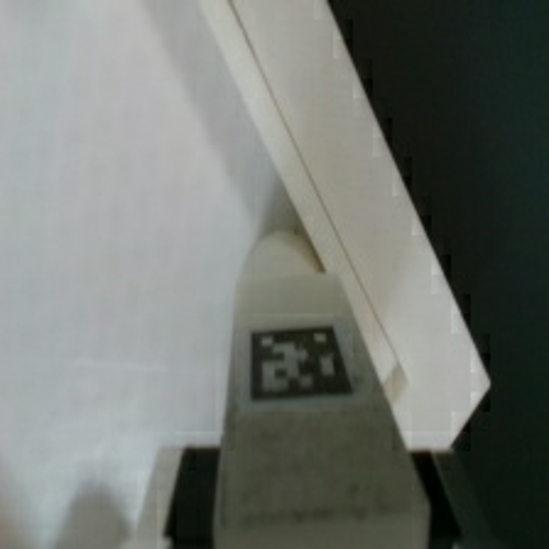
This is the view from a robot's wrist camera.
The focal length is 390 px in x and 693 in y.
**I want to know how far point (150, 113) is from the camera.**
13.3 cm

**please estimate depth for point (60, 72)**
13.0 cm

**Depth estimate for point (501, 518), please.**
16.5 cm

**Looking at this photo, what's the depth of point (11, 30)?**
12.7 cm

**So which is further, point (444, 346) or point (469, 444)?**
point (469, 444)

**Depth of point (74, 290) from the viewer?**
14.1 cm

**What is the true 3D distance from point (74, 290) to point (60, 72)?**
4.3 cm

